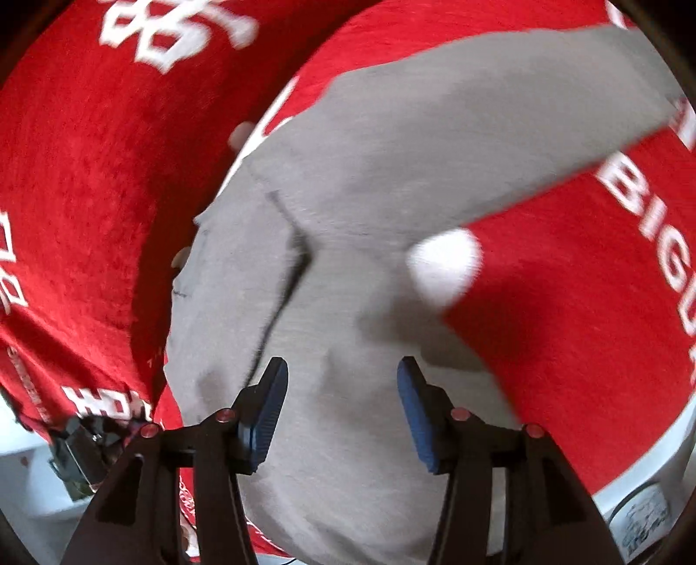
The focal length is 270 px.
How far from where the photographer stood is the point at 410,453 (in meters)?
0.15

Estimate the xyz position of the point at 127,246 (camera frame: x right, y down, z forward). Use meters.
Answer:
(-0.296, -0.067, 0.272)

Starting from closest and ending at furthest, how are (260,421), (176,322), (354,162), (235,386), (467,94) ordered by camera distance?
(260,421) < (467,94) < (354,162) < (235,386) < (176,322)

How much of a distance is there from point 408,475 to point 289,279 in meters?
0.17

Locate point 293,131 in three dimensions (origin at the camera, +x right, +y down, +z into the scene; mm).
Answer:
(-45, -146, 204)

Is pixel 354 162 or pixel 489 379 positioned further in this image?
pixel 354 162

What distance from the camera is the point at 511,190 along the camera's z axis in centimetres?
11.2

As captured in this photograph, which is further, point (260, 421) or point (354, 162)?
point (354, 162)

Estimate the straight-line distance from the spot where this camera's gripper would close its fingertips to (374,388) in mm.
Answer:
43

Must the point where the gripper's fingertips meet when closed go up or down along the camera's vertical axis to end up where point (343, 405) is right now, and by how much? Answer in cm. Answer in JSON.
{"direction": "down", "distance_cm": 3.9}

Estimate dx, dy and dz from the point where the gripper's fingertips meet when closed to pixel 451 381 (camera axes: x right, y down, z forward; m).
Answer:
(0.057, 0.010, 0.003)

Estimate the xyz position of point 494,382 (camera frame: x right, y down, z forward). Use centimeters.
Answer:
(7.8, 4.5, 11.9)

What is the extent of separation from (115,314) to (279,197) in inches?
14.02

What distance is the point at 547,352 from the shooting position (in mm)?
103

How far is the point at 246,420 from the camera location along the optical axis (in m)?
0.08

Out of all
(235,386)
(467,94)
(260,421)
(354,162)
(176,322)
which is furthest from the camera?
(176,322)

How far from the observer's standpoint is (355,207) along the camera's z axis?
0.17 metres

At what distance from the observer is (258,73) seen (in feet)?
0.70

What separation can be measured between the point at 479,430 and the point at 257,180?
0.854ft

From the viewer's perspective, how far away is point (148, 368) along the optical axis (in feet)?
1.57

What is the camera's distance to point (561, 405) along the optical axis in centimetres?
9.6

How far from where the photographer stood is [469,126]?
120 mm

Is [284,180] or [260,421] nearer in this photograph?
[260,421]

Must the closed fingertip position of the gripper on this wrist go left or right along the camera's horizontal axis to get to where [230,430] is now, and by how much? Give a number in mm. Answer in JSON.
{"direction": "left", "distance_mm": 37}

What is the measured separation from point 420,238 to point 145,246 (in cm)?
35.5

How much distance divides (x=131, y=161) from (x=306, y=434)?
34.1 cm

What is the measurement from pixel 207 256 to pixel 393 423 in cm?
27.6
